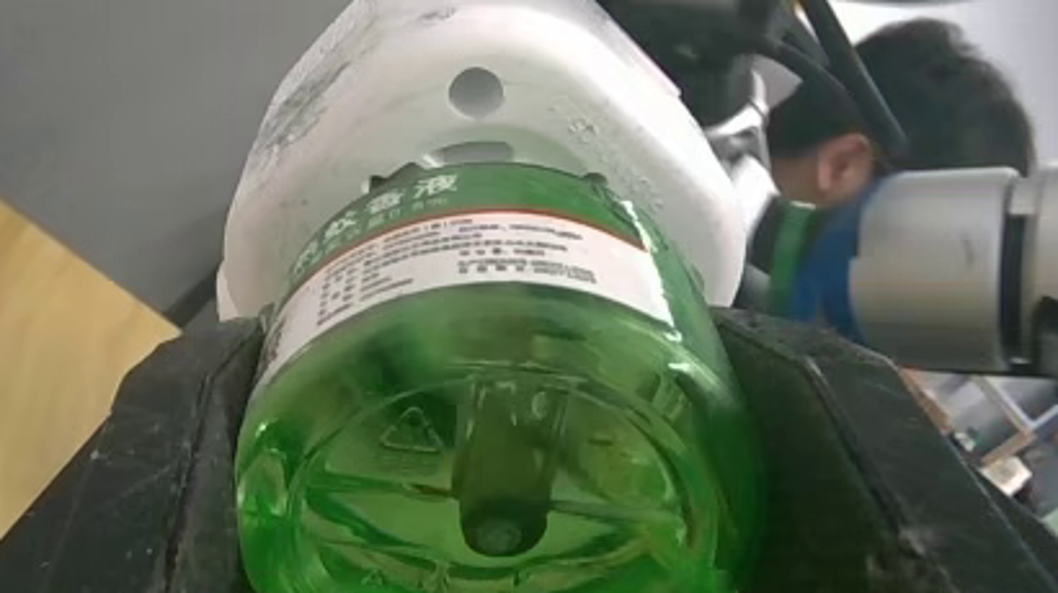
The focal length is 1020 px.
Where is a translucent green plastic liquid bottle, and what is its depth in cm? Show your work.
Position in the image: (496, 462)
Edge pixels: (243, 431), (749, 431)
Span in pixels = 749 − 243 = 506 px
Actual span ≈ 3.8 cm
Depth = focal length × actual span ÷ span in pixels = 1020 × 3.8 ÷ 506 = 7.7 cm
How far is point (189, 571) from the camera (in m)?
0.065
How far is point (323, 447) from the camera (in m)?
0.077
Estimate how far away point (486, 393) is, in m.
0.074
